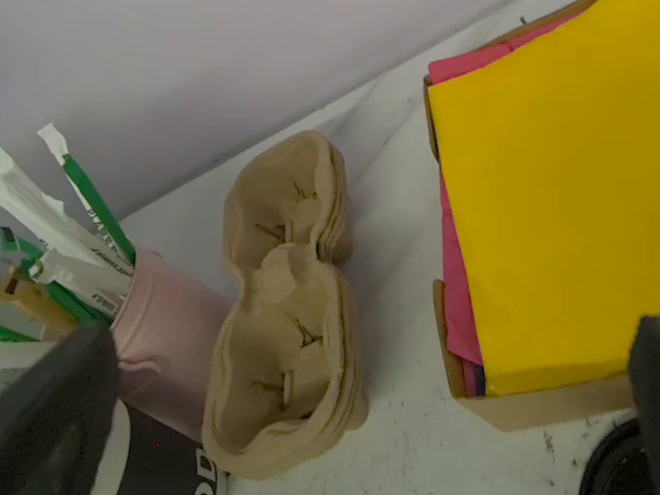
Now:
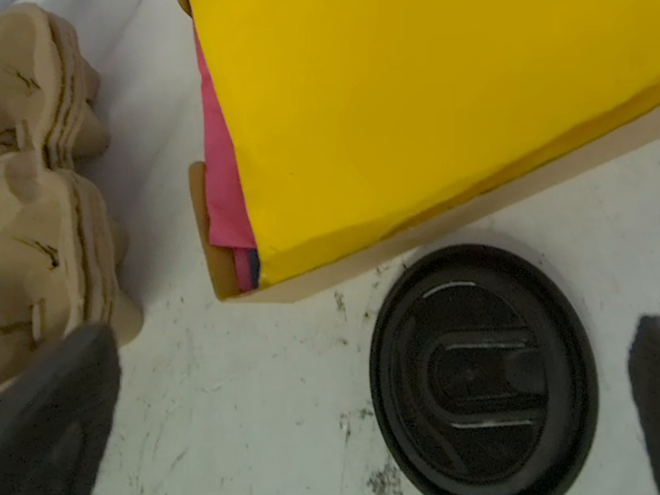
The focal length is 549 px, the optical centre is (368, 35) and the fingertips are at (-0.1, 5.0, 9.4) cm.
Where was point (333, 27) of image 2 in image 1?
[560, 189]
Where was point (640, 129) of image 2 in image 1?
out of view
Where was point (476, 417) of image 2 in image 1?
out of view
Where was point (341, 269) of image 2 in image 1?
[555, 408]
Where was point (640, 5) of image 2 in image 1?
out of view
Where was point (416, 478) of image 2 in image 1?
out of view
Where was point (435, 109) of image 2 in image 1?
[653, 276]
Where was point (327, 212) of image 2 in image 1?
[548, 347]
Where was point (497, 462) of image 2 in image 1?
out of view
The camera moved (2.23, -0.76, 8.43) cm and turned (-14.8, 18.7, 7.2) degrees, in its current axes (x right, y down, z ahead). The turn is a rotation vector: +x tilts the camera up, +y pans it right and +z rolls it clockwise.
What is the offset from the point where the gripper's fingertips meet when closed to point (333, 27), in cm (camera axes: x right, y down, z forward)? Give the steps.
In image 1: (560, 189)
Lens distortion: small
Corrected for the turn = (560, 189) rotated by (14.8, -18.7, -7.2) degrees = (378, 26)
Disparity in x = 378 − 333 = 45 px
Pixels from centre = 378 − 368 = 10 px
Depth = (focal length × move right − pixels from centre × move ahead) ÷ disparity = (549 × 2.23 − 10 × 8.43) ÷ 45 = (1224.27 − 84.3) ÷ 45 = 1139.97 ÷ 45 = 25.3 cm
Right of the camera = (x − centre x) × depth ÷ focal length = (333 − 368) × 25.3 ÷ 549 = -1.6 cm
Down from the camera = (y − centre y) × depth ÷ focal length = (27 − 35) × 25.3 ÷ 549 = -0.4 cm
From the fingertips = (right, down, depth) − fingertips = (-1.6, -0.4, 25.3) − (-0.1, 5.0, 9.4) = (-1.5, -5.4, 15.9) cm
Is that point where the fingertips would close? no
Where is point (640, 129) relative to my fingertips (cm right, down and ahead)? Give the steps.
In image 1: out of view, so can't triangulate
Depth ≈ 20.3 cm
Right of the camera ≈ 10.1 cm
Down from the camera ≈ 3.3 cm
From the fingertips = (right, down, depth) − fingertips = (10.1, 3.3, 20.3) − (-0.1, 5.0, 9.4) = (10.2, -1.7, 10.9) cm
Is that point where the fingertips would close? no
